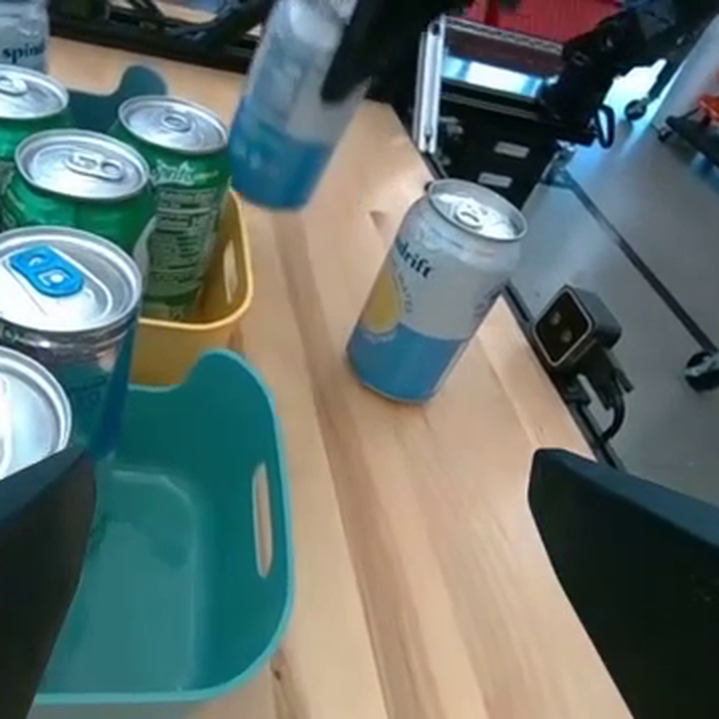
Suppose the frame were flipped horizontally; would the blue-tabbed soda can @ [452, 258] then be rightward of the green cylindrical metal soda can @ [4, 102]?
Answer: no
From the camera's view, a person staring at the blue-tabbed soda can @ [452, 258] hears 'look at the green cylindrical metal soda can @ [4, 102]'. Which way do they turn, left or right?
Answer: left
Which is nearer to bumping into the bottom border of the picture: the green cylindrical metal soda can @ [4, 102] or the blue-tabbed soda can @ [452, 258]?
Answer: the blue-tabbed soda can
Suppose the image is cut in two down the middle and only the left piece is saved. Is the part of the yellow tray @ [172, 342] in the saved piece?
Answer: yes
